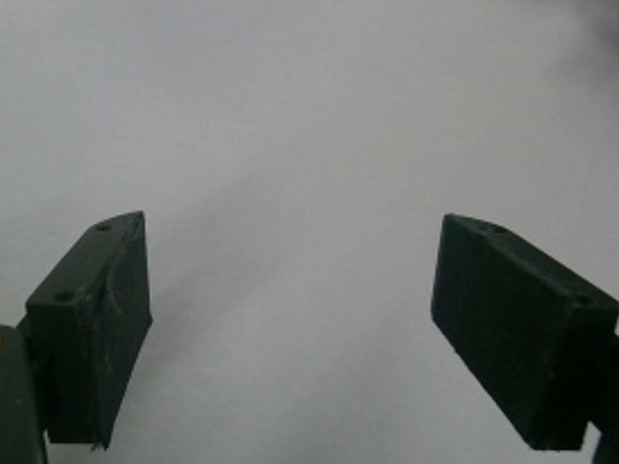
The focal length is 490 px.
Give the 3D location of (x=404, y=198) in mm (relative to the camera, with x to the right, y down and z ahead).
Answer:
(35, -13, 192)

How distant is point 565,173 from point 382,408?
0.511ft

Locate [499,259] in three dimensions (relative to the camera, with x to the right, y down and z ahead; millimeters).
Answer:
(32, 5, 89)

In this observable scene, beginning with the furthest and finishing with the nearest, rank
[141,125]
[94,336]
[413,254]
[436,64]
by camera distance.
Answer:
1. [436,64]
2. [413,254]
3. [141,125]
4. [94,336]

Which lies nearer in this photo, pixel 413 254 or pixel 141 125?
pixel 141 125

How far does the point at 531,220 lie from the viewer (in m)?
0.221

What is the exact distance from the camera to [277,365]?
143mm

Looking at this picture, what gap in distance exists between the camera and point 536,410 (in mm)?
79

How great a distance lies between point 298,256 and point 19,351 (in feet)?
0.346

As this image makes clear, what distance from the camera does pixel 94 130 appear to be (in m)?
0.144

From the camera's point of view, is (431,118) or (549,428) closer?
(549,428)

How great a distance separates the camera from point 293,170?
173 mm

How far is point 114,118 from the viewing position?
0.487ft

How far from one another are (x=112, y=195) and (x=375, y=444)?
0.107 meters

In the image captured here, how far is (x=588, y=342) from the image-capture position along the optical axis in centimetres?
7.5

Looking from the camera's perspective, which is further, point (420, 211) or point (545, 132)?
point (545, 132)

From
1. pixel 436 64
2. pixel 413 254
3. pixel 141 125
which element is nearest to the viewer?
pixel 141 125

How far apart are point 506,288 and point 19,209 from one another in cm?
11.9

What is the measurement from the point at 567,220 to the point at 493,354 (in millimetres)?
166

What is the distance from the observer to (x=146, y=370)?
0.408 ft

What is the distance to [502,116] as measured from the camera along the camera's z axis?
0.241 meters

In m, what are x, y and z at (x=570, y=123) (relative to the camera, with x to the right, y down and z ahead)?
(0.128, -0.054, 0.264)

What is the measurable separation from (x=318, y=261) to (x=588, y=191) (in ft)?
0.506
